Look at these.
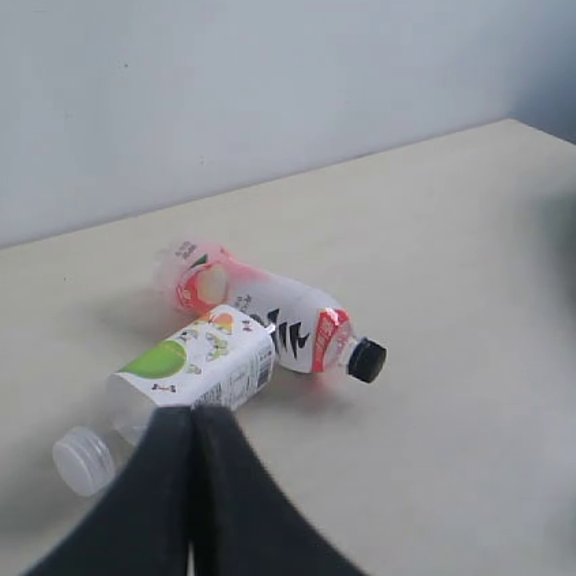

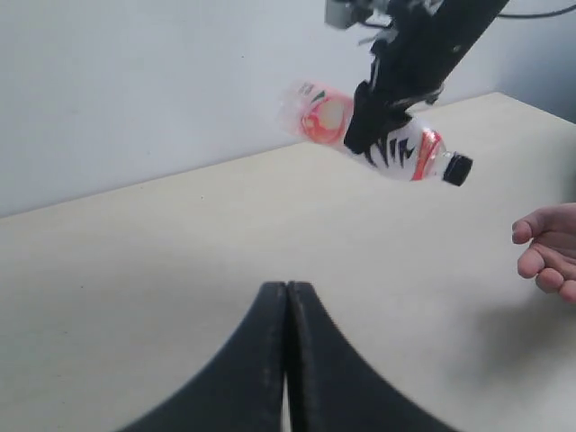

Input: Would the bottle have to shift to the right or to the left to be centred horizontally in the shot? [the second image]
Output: left
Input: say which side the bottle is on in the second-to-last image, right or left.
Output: left
